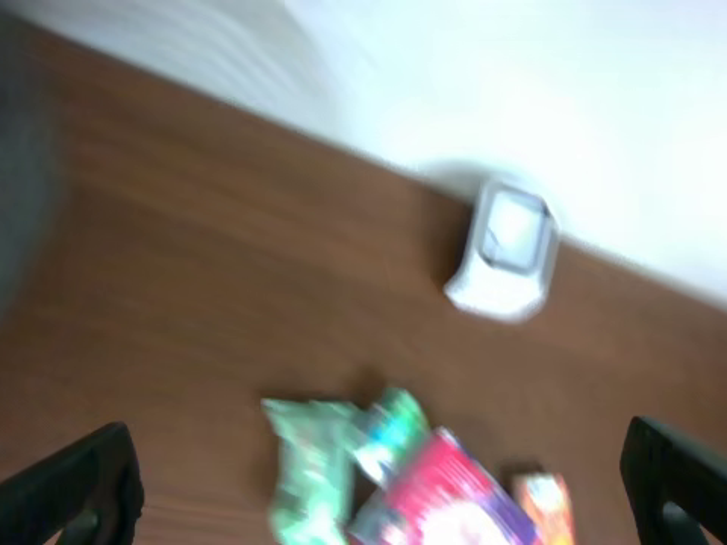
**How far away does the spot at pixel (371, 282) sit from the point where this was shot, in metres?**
approx. 0.522 m

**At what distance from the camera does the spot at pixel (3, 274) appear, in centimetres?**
approx. 41.0 cm

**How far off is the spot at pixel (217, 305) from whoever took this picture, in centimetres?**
approx. 46.6 cm

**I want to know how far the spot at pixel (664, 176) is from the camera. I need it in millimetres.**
approx. 506 mm

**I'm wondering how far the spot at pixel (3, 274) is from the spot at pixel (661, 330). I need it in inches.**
approx. 28.3 in

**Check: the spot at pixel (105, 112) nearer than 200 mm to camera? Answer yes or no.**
no

